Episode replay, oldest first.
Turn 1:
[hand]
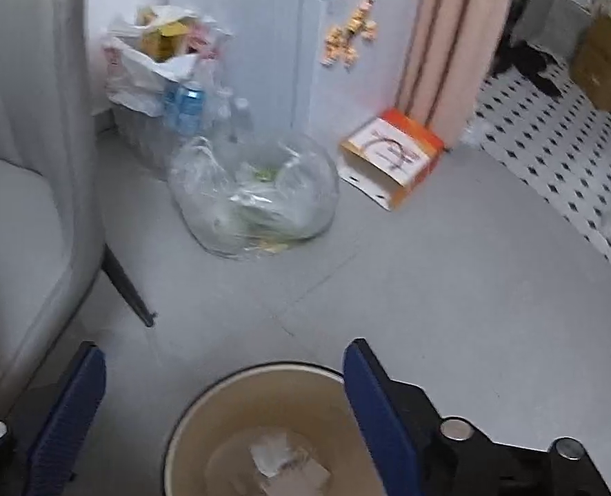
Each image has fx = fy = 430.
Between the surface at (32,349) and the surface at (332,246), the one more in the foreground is the surface at (32,349).
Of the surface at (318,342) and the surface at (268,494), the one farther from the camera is the surface at (318,342).
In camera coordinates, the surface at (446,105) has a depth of 45.1 in.
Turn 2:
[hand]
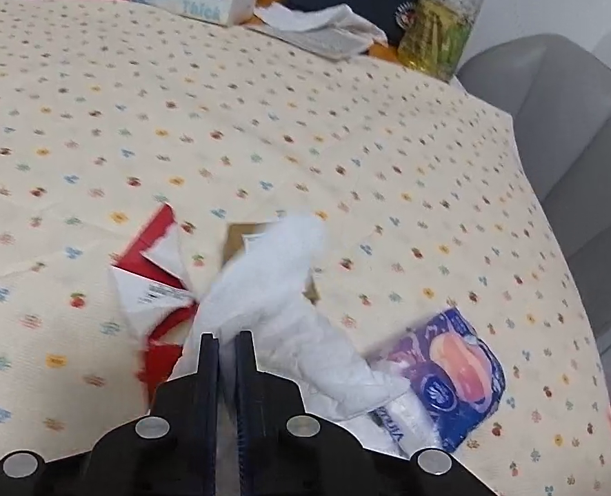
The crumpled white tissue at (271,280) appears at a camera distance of 5.4 in.
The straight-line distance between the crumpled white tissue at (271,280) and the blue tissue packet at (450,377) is 3.9 in.
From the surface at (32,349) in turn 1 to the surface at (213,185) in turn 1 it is 21.5 in.
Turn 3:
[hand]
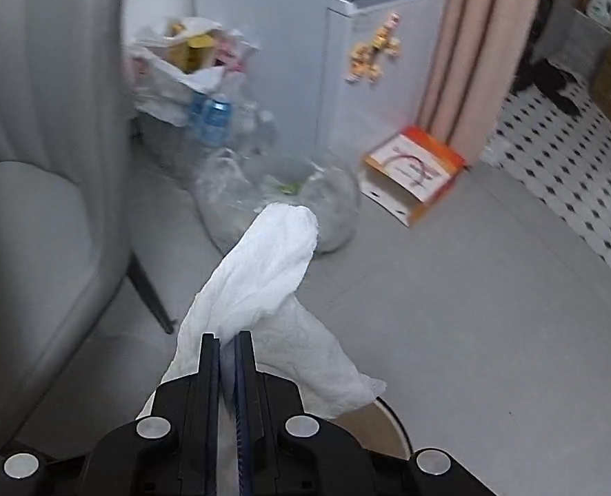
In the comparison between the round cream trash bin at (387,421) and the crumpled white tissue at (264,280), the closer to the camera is the crumpled white tissue.
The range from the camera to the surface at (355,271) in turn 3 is 41.4 in.
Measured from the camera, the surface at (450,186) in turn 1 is 49.1 in away.
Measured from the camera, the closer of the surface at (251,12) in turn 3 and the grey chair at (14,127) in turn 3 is the grey chair at (14,127) in turn 3.
